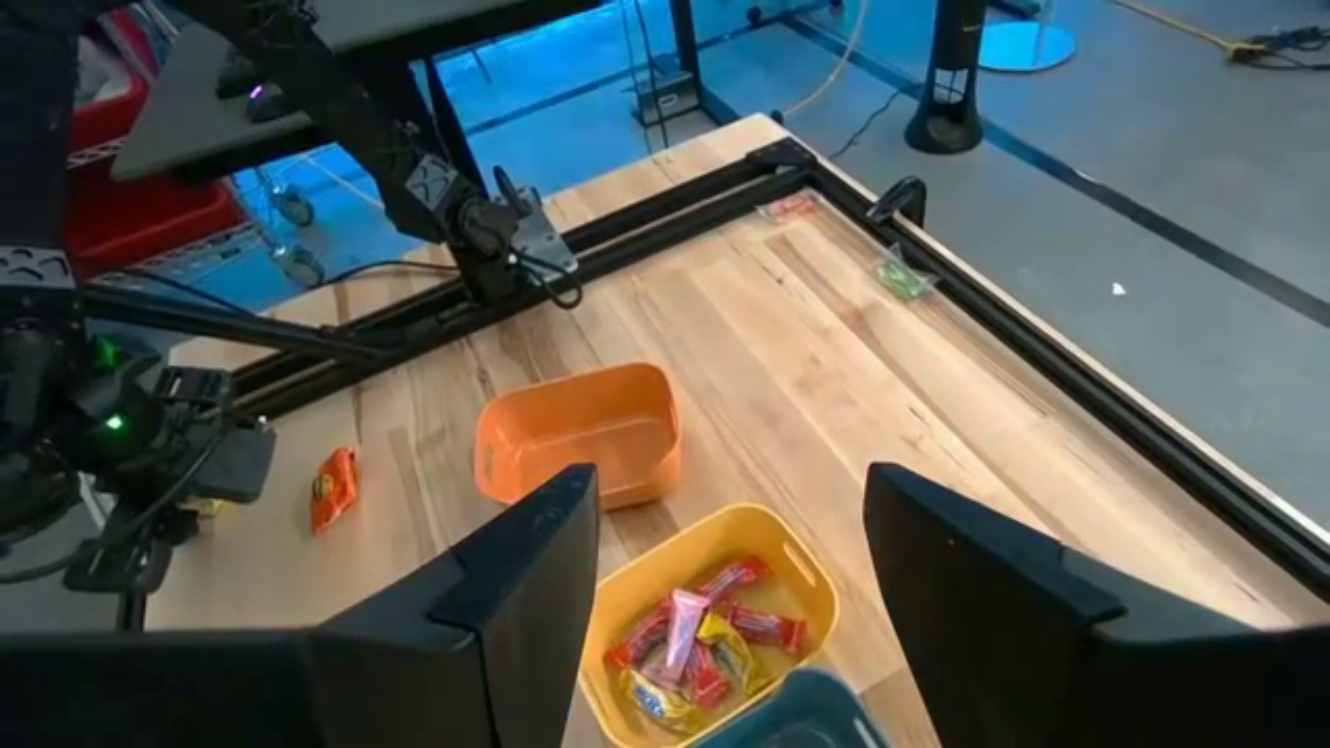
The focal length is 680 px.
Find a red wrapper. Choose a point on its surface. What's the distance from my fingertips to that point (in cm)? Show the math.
Where the fingertips would meet: pixel (742, 491), depth: about 10.9 cm
Red wrapper: pixel (769, 630), depth: about 42.9 cm
Ahead = object depth - fingertip depth = 42.9 - 10.9 = 32.0 cm
Right of the fingertips: about 4.9 cm
Down from the fingertips: about 14.3 cm
Total distance = sqrt(ahead^2 + right^2 + down^2) = sqrt(32.0^2 + 4.9^2 + 14.3^2) = 35.4 cm
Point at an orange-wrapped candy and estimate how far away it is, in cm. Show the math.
Location: (335, 491)
Edges: (335, 451), (335, 518)
Apparent size = 518 - 451 = 67 px
Physical size: about 5.9 cm
Depth = focal length * physical size / apparent size = 680 * 5.9 / 67 = 59.9 cm
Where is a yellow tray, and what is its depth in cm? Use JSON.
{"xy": [740, 530], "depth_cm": 45.7}
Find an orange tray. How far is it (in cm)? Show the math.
Location: (597, 416)
Edges: (475, 465), (679, 424)
Apparent size = sqrt((679 - 475)^2 + (465 - 424)^2) = 208 px
Physical size: about 16.7 cm
Depth = focal length * physical size / apparent size = 680 * 16.7 / 208 = 54.6 cm
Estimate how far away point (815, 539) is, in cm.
49.0
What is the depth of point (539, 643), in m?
0.07
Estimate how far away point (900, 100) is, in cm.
263.8
